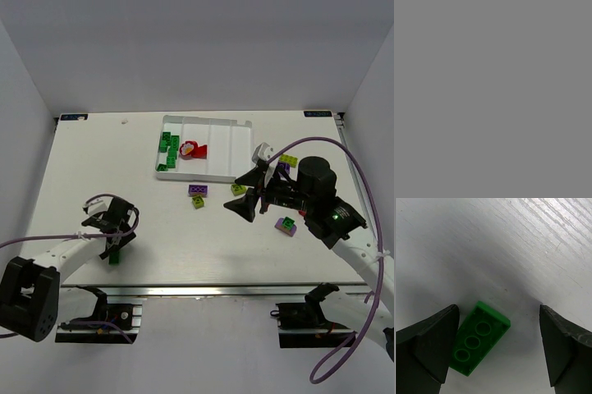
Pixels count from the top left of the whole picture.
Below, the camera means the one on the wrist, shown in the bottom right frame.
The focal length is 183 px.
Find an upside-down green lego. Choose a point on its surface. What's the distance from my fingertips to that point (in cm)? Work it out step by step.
Where the fingertips would meet: at (498, 308), depth ≈ 14.9 cm
Upside-down green lego: at (480, 338), depth ≈ 14.8 cm
Forward = object depth - fingertip depth = 14.8 - 14.9 = -0.1 cm
Right of the fingertips ≈ -1.5 cm
Down from the fingertips ≈ 2.4 cm
Total distance = √(forward² + right² + down²) = √((-0.1)² + (-1.5)² + 2.4²) = 2.8 cm
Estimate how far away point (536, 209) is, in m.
0.124
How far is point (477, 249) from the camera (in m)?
0.133
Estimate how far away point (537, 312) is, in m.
0.151
